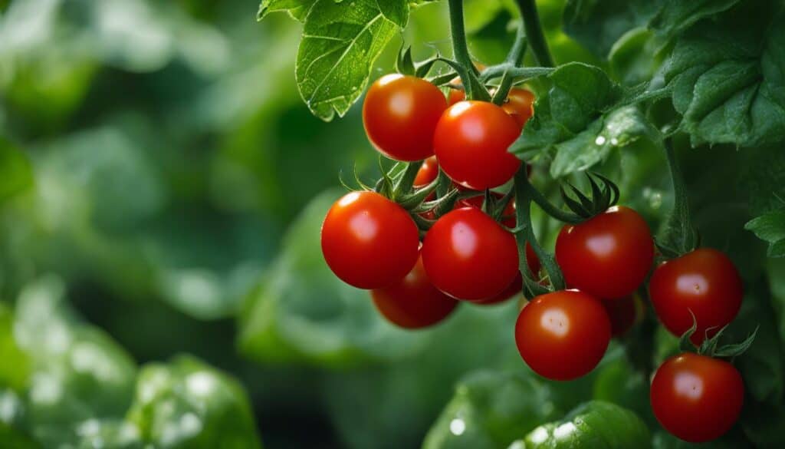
est. length of the cluster of tomatoes: 13 centimetres
depth of the tomato seen at column 369, row 239: 45 centimetres
width of the tomato seen at column 369, row 239 in scene: 3 centimetres
depth of the tomato calyx seen at column 714, row 344: 47 centimetres
